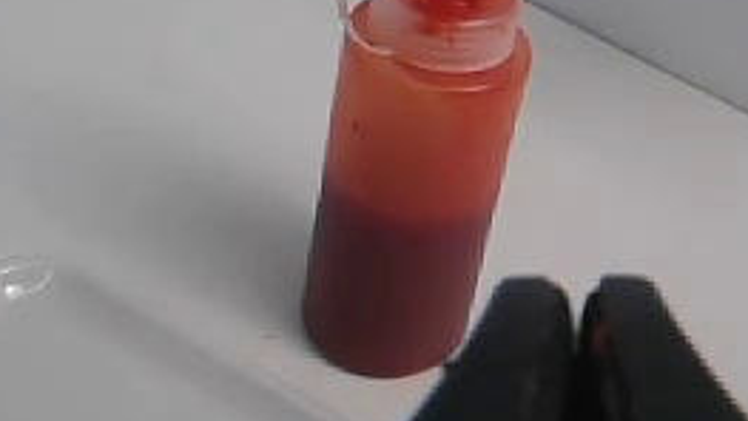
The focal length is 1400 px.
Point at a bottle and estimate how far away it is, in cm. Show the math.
Location: (436, 46)
Edge pixels: (331, 120), (509, 137)
Span in the image = sqrt((509 - 331)**2 + (137 - 120)**2) = 179 px
Physical span ~ 6.5 cm
Distance = focal length * physical span / span in the image = 1400 * 6.5 / 179 = 50.8 cm
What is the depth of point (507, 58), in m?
0.502
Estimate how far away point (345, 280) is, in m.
0.541
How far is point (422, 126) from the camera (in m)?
0.493
